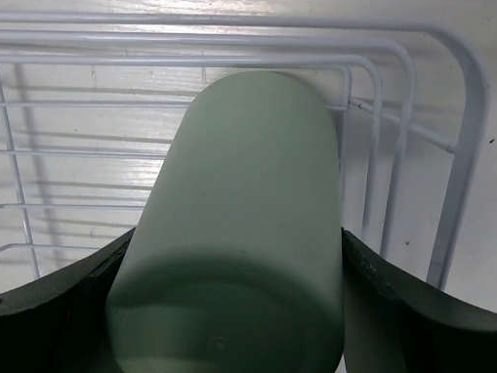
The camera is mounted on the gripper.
fingertip-to-mint green tumbler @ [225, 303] lateral offset (cm; positive means right) = -0.2
depth of the mint green tumbler (cm) = 9.4
